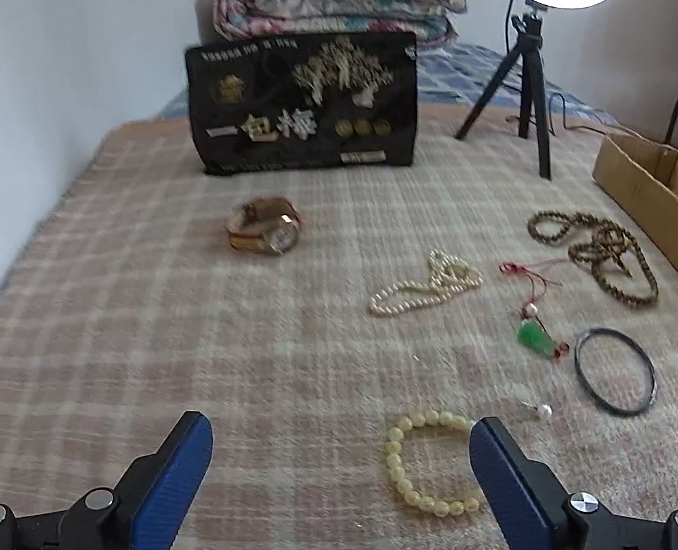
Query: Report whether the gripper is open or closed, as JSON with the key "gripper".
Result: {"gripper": "open"}
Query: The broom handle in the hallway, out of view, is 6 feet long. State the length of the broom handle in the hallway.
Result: 6 feet
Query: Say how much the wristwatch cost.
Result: The photo can't show what the watch cost, so I can't tell.
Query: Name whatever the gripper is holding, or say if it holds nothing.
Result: The gripper isn't holding anything.
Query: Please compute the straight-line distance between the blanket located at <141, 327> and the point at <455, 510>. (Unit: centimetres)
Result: Around 22.6 centimetres, point to point.
